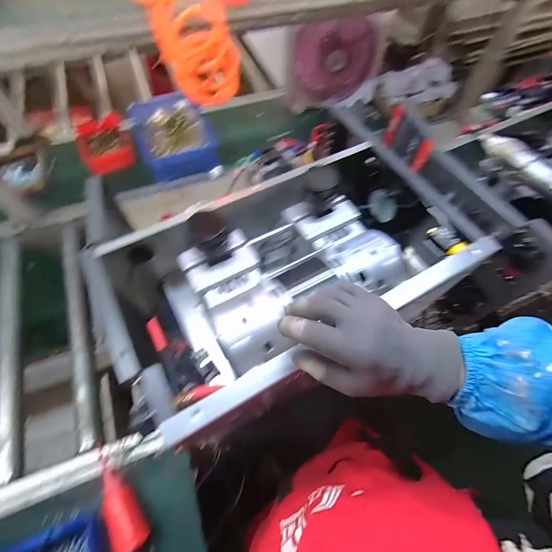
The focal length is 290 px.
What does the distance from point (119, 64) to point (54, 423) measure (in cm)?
180.8

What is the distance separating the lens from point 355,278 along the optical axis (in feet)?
1.360

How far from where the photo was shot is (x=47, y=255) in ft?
2.848

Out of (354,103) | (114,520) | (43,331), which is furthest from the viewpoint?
(354,103)

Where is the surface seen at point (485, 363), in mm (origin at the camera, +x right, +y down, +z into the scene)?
(176, 74, 246)

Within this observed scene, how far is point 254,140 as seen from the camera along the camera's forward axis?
3.595ft

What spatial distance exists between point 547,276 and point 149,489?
0.741 meters

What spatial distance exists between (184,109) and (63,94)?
0.634m

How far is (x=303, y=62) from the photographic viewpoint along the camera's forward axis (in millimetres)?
992

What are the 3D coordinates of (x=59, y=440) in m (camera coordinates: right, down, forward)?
(-0.749, 0.567, 1.008)

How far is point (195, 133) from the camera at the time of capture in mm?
946

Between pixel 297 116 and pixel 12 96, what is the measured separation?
107.7 cm

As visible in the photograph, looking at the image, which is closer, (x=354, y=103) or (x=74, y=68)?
(x=354, y=103)

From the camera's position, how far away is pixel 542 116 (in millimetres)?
616

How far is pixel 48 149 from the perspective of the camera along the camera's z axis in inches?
35.41

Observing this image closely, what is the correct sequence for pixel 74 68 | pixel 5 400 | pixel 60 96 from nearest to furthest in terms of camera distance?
pixel 5 400, pixel 60 96, pixel 74 68

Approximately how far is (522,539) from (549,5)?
130.7 centimetres

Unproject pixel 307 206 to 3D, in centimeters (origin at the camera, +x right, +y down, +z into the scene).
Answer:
(5.1, -11.4, 47.5)

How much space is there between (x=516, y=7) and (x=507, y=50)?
10.4 centimetres

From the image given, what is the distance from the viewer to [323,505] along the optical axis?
9.89 inches

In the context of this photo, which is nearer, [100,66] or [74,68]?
[100,66]

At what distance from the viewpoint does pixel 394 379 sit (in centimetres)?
24.7

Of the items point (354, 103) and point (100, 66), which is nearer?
point (354, 103)
